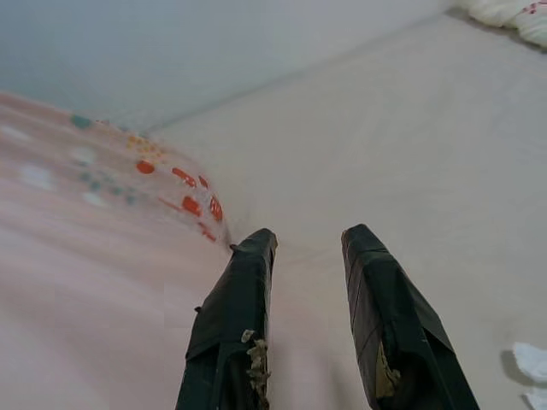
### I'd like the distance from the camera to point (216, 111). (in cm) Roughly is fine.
Roughly 88cm

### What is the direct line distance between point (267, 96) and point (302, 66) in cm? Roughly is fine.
Roughly 13cm

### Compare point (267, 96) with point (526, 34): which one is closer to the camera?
Point (526, 34)

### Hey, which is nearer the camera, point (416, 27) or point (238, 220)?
Point (238, 220)

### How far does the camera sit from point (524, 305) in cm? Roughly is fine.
Roughly 34cm

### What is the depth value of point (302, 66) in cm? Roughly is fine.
Roughly 88cm

